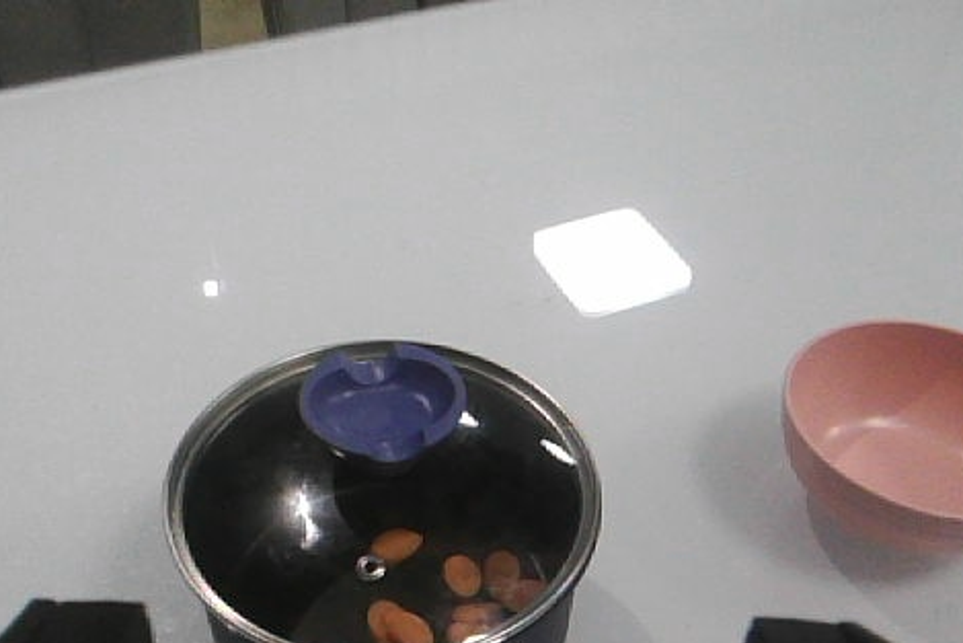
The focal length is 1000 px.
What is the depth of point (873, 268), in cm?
65.1
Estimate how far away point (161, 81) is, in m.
0.817
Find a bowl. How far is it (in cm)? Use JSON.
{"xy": [931, 440], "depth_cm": 51.9}
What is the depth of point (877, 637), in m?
0.098
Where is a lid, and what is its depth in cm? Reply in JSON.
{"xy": [382, 504], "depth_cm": 47.2}
